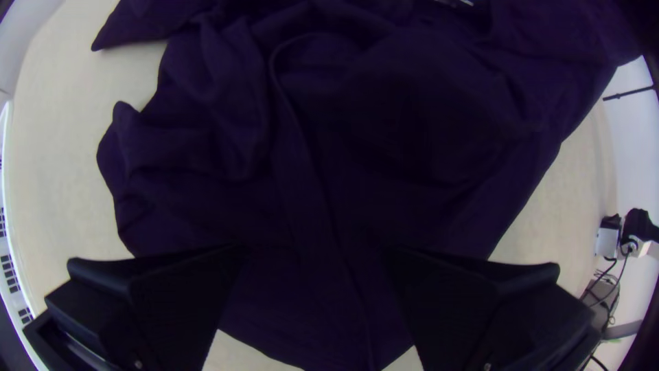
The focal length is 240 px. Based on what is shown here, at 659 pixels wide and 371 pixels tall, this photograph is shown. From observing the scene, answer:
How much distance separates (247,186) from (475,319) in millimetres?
105

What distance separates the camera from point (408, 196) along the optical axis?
0.117 metres

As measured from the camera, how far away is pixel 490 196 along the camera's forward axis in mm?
121

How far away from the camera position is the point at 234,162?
0.341 feet

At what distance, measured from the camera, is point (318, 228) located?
114 millimetres

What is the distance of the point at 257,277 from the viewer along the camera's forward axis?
0.388 feet

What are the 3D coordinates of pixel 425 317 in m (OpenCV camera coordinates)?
(0.041, 0.046, 0.070)

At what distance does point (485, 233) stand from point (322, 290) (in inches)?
4.28

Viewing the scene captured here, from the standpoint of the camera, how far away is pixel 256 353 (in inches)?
5.20

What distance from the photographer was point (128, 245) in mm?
108

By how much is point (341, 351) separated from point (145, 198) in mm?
145

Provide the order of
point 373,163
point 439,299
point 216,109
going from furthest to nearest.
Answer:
point 373,163 > point 216,109 > point 439,299

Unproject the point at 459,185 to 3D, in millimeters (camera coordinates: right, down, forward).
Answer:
(85, -3, 119)

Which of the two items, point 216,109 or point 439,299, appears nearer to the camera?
point 439,299

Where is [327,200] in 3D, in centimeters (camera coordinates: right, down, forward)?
(0.7, 0.5, 11.2)

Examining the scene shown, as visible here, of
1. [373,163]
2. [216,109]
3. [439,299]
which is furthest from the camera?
[373,163]

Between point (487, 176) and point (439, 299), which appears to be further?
point (487, 176)

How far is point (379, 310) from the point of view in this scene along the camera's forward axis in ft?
0.395

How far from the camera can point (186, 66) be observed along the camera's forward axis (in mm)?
93

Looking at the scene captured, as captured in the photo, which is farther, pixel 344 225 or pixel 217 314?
pixel 344 225

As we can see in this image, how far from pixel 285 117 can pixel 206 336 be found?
3.90 inches

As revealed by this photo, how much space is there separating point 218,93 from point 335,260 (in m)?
0.097

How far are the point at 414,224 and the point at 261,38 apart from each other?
12.0 cm
